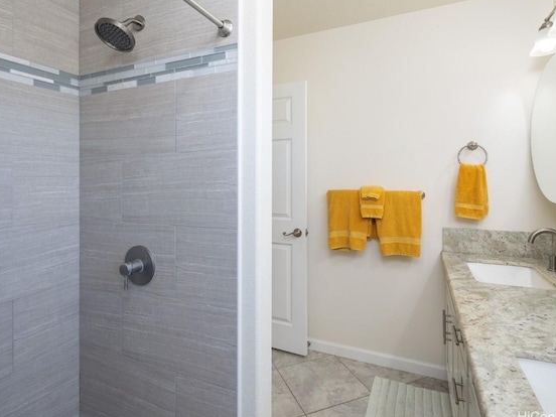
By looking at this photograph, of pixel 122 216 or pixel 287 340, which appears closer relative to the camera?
pixel 122 216

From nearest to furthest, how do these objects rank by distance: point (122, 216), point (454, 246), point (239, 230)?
point (239, 230)
point (122, 216)
point (454, 246)

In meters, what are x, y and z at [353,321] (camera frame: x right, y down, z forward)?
(0.57, 0.87, 2.33)

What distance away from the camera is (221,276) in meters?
1.04

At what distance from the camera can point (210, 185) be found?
1.05m

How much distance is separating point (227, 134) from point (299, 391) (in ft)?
5.64

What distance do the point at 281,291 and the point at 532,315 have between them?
5.40 ft

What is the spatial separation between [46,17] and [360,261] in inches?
87.3

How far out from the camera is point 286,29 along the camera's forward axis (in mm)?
2341

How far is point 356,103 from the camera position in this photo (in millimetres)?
2271

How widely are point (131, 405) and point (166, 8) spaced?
154 cm

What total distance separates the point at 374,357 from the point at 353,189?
1.25 metres

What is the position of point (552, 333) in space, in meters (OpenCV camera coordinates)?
(0.79, 0.36, 0.87)

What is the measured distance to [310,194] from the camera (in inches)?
96.2

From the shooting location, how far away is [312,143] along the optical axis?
2409mm

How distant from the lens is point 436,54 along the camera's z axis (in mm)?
2051

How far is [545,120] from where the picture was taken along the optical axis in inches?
65.3

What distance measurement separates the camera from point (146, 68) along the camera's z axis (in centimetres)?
117

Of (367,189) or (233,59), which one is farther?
(367,189)

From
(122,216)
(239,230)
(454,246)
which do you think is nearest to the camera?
(239,230)

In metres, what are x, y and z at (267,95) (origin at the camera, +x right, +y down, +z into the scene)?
(-0.04, -0.40, 1.06)

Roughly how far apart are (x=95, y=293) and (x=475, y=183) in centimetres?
217

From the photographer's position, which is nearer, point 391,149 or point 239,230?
point 239,230
